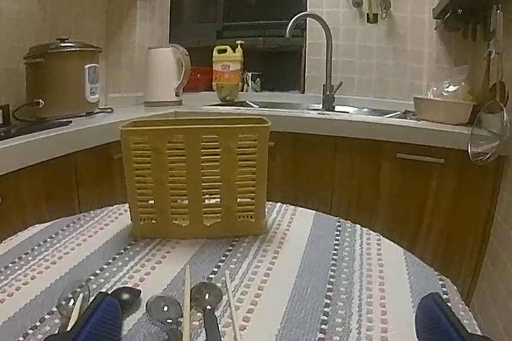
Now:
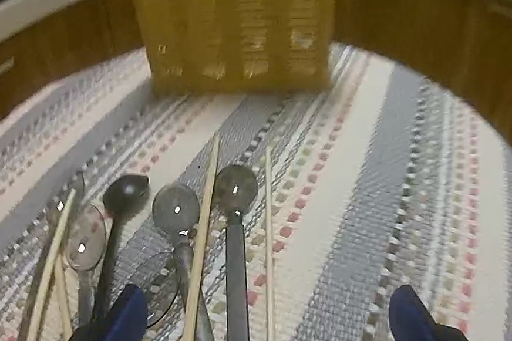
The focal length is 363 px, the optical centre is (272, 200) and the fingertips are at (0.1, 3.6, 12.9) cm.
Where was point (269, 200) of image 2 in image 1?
[232, 302]
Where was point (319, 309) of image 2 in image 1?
out of view
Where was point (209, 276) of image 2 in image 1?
out of view
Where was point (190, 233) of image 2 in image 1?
[177, 323]
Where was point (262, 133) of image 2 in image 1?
[220, 263]
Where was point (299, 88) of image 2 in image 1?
[243, 234]
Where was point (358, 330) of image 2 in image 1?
out of view
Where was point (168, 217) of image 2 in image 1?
[159, 313]
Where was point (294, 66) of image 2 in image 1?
[240, 216]
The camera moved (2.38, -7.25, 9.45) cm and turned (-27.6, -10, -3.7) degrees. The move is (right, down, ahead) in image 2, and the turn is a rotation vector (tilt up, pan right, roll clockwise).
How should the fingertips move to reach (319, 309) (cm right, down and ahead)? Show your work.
Match in image 1: out of view, so can't triangulate
Depth ≈ 20.3 cm
Right of the camera ≈ 2.7 cm
Down from the camera ≈ 6.3 cm
From the fingertips = (right, down, depth) − fingertips = (2.7, 6.3, 20.3) − (0.1, 3.6, 12.9) = (2.6, 2.7, 7.4) cm
Between the fingers? no
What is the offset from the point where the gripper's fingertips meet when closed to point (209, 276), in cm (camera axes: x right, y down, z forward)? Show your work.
Match in image 1: out of view, so can't triangulate
Depth ≈ 21.8 cm
Right of the camera ≈ -3.9 cm
Down from the camera ≈ 4.7 cm
From the fingertips = (right, down, depth) − fingertips = (-3.9, 4.7, 21.8) − (0.1, 3.6, 12.9) = (-4.0, 1.1, 8.9) cm
Between the fingers? no
